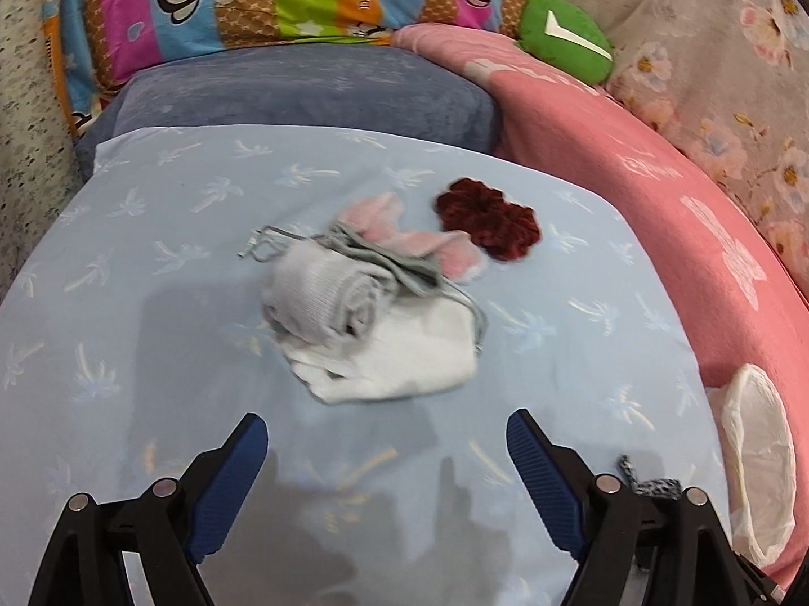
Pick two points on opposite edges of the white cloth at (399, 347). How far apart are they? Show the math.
Actual size ≈ 10.0 cm
Endpoints: (292, 368), (473, 334)
Apparent size = √((473 − 292)² + (368 − 334)²) = 184 px
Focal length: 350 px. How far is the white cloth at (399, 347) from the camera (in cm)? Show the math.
Depth = focal length × actual size / apparent size = 350 × 10.0 / 184 = 19.0 cm
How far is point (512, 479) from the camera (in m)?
0.166
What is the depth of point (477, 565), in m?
0.136
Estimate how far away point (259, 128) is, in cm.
33.4
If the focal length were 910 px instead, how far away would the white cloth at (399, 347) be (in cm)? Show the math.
Depth = focal length × actual size / apparent size = 910 × 10.0 / 184 = 49.5 cm
